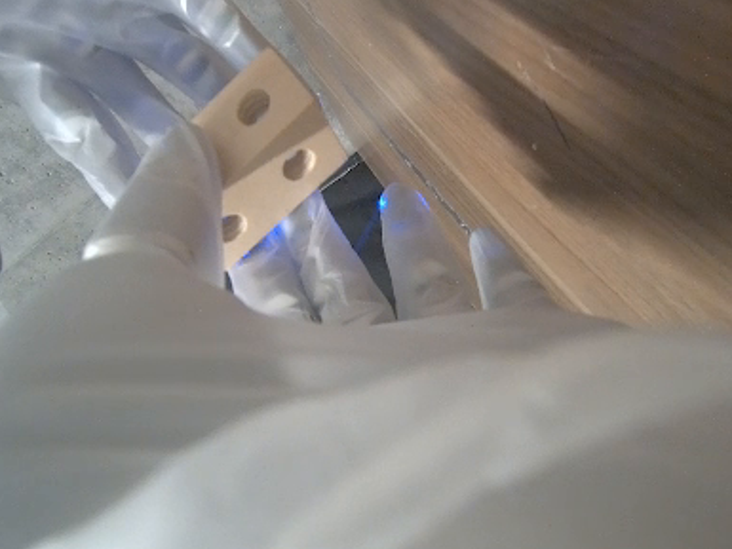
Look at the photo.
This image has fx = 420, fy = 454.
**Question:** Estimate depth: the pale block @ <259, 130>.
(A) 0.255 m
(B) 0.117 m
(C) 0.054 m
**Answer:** (B) 0.117 m

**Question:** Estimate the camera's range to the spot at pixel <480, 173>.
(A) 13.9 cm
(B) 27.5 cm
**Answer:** (B) 27.5 cm

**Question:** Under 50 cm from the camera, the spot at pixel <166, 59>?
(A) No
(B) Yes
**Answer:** (B) Yes

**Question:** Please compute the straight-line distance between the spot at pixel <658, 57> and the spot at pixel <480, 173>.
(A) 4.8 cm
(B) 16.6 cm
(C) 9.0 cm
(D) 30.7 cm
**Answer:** (B) 16.6 cm

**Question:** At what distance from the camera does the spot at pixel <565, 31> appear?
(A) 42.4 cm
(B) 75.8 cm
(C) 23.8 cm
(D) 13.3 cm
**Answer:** (D) 13.3 cm

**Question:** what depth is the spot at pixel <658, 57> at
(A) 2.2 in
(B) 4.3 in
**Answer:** (B) 4.3 in

